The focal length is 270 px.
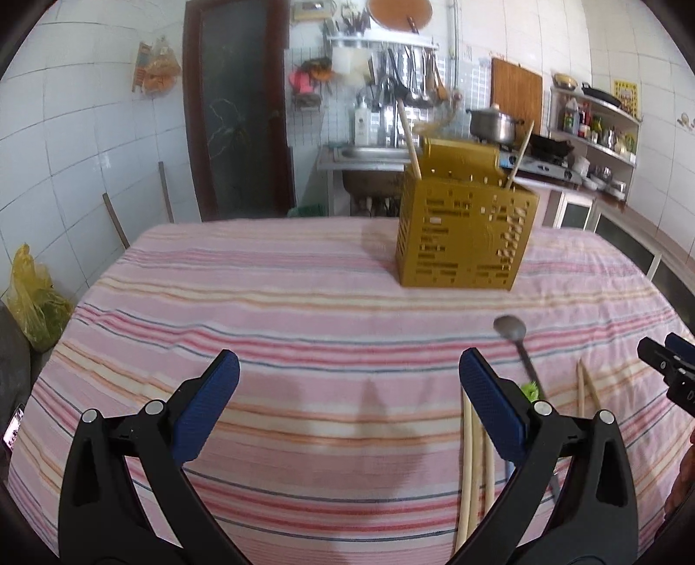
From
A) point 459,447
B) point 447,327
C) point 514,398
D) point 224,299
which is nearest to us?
point 514,398

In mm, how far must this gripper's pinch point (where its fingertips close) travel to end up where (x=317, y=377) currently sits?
90

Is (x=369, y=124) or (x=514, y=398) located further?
(x=369, y=124)

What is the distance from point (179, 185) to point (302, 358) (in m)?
1.727

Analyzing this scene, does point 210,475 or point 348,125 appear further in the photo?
point 348,125

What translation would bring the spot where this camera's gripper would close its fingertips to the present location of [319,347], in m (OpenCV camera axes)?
(-0.025, 0.027, 0.100)

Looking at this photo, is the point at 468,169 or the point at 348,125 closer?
the point at 468,169

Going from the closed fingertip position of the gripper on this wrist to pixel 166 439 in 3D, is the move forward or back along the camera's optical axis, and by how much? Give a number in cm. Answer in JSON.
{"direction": "back", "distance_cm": 7.8}

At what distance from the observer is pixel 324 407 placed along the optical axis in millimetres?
182

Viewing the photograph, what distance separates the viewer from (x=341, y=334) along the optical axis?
244mm

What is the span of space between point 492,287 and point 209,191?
167.7 centimetres

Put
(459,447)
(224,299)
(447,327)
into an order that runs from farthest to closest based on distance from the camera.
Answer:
1. (224,299)
2. (447,327)
3. (459,447)

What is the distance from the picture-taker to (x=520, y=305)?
0.271 metres

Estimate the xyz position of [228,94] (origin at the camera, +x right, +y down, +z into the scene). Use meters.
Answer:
(-0.680, -1.036, 1.160)

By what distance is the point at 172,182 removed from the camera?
1.399 meters

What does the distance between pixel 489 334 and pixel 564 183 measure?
137.0 cm

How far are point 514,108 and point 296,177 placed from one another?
146.5 centimetres

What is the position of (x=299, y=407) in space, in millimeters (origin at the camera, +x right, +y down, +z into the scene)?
(-36, 97, 181)

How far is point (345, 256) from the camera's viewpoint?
0.355 metres

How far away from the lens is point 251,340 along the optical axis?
233 millimetres

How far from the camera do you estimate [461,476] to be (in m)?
0.131

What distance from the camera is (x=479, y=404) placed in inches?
3.35

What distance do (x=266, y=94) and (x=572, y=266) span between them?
154.4 cm

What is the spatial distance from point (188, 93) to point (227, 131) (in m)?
0.382

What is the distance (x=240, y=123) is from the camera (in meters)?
1.272

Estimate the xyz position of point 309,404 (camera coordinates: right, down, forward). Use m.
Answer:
(-0.029, 0.096, 0.184)

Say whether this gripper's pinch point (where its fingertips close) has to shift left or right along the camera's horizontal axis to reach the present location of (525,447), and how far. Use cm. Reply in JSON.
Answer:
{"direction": "right", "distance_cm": 5.1}
